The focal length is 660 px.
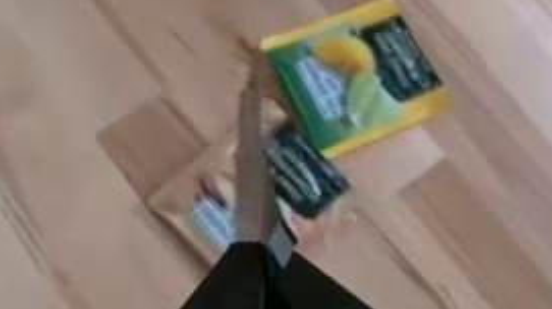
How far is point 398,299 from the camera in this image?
0.993ft

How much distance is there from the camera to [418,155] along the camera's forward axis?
0.33 m

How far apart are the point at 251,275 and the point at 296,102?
23.1cm

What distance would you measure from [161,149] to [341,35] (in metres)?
0.11

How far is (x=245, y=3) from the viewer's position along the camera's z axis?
1.095 feet

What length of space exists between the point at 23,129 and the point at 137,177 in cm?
5.5

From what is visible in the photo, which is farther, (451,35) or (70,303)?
(451,35)

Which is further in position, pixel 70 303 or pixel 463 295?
pixel 463 295

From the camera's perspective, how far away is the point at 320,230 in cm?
30.3

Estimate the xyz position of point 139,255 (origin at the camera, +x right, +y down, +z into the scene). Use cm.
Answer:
(-5.9, 4.3, 27.8)

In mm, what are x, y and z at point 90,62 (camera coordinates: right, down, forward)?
(-88, -44, 302)

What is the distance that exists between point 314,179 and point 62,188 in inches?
4.50

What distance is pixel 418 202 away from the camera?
32.2cm

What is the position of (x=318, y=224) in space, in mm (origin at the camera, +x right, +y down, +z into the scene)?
(18, 32, 303)

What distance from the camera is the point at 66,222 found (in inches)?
10.82

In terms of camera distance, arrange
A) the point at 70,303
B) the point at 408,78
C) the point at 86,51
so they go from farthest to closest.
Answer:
the point at 408,78, the point at 86,51, the point at 70,303

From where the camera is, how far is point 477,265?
1.047ft

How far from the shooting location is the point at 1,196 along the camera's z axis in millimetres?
271

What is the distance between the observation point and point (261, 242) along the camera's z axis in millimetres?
102

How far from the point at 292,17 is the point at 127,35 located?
8.5 centimetres

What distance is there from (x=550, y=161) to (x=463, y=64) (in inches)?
2.59

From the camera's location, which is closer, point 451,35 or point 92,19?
point 92,19

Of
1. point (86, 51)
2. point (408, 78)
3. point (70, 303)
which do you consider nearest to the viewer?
point (70, 303)
